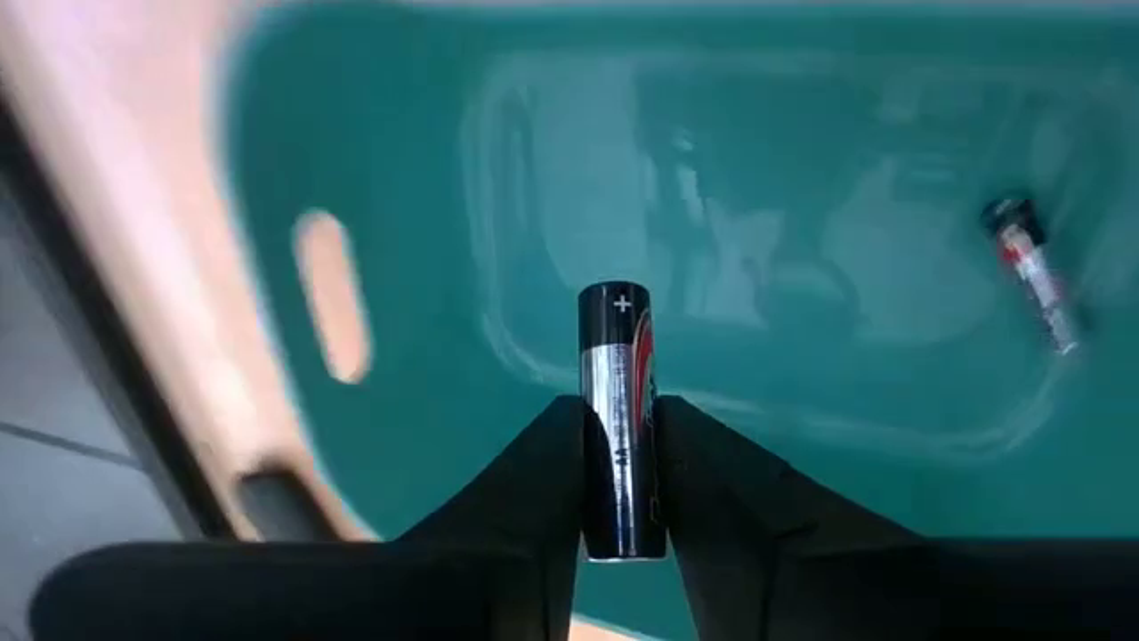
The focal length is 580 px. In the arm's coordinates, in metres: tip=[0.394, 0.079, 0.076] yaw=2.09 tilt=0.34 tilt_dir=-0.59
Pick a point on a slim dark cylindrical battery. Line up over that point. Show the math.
Slim dark cylindrical battery: at (623, 526)
Going straight down, the gripper lands at: (627, 426)
Offset right in the image ≈ 0.004 m
Offset up in the image ≈ 0.000 m
Image right, in the arm's axes = (cos(yaw), sin(yaw)) = (cos(2.09), sin(2.09)) = (-0.496, 0.868)
Image up, in the arm's axes = (-sin(yaw), cos(yaw)) = (-0.868, -0.496)
Move = offset right × image right + offset up × image up = 0.004 × (-0.496, 0.868) + 0.000 × (-0.868, -0.496) = (-0.002, 0.003) m
Target = tip + move = (0.394, 0.079) + (-0.002, 0.003) = (0.392, 0.082) m
Distance to move = √((-0.002)² + 0.003²) = 0.004 m
Lined up already (within 0.02 m)? 0.004 < 0.02, so yes
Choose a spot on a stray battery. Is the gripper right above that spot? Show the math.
Stray battery: at (1015, 228)
Going straight down, the gripper lands at: (627, 426)
Offset right in the image ≈ 0.079 m
Offset up in the image ≈ 0.022 m
Image right, in the arm's axes = (cos(yaw), sin(yaw)) = (cos(2.09), sin(2.09)) = (-0.496, 0.868)
Image up, in the arm's axes = (-sin(yaw), cos(yaw)) = (-0.868, -0.496)
Move = offset right × image right + offset up × image up = 0.079 × (-0.496, 0.868) + 0.022 × (-0.868, -0.496) = (-0.058, 0.058) m
Target = tip + move = (0.394, 0.079) + (-0.058, 0.058) = (0.336, 0.137) m
Distance to move = √((-0.058)² + 0.058²) = 0.082 m
Lined up (within 0.02 m)? 0.082 ≥ 0.02, so no
